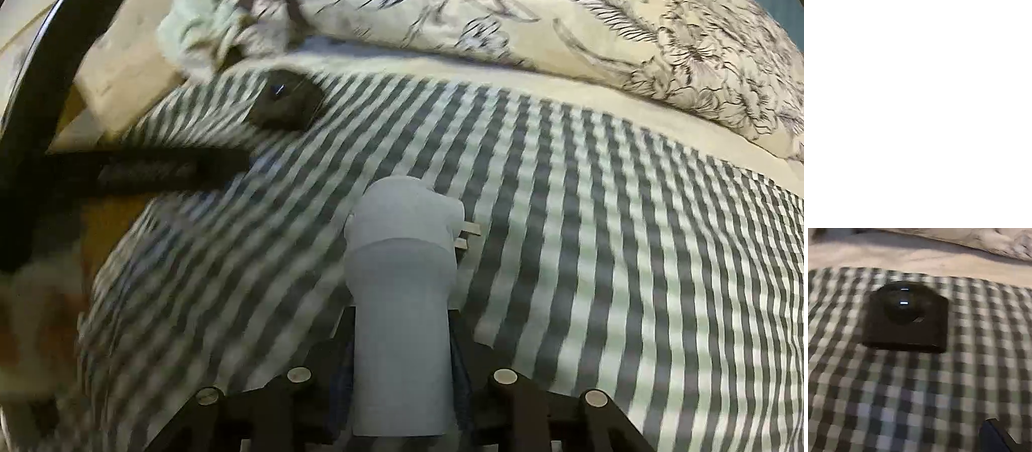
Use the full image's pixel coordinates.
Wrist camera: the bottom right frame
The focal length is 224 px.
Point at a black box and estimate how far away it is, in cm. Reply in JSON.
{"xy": [906, 325], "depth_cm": 16.8}
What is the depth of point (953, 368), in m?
0.171
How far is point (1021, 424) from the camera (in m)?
0.137
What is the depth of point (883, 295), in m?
0.174
